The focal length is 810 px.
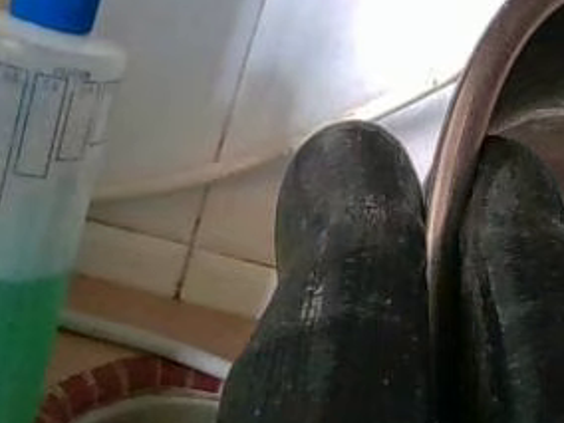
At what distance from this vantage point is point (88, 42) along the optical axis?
30.4cm

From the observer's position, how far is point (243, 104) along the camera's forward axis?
48.2cm

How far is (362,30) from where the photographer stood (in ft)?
1.544

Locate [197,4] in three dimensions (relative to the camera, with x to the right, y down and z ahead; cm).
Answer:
(-4.9, -11.9, 46.5)

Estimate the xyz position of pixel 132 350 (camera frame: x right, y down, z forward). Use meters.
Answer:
(-0.078, 0.073, 0.448)

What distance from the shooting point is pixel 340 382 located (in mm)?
60

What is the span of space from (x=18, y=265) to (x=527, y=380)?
277mm

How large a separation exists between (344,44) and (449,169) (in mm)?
394

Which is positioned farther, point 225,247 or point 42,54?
point 225,247

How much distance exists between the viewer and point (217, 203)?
49.9 cm

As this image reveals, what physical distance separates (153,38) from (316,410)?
0.434 meters

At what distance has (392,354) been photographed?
62 millimetres

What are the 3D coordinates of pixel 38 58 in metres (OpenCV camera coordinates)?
(-0.085, -0.054, 0.289)

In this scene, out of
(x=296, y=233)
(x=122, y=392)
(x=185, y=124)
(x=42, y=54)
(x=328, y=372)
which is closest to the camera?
(x=328, y=372)

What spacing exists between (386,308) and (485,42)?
5.2cm

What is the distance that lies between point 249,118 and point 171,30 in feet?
0.223

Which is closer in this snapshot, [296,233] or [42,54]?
[296,233]

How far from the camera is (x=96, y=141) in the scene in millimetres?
318

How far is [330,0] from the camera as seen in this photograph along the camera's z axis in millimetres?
466

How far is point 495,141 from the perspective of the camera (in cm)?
9.7

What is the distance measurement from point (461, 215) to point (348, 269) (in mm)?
23

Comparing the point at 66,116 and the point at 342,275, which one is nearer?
the point at 342,275

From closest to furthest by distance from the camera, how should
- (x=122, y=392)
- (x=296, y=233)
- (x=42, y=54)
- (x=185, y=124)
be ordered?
(x=296, y=233) → (x=42, y=54) → (x=122, y=392) → (x=185, y=124)
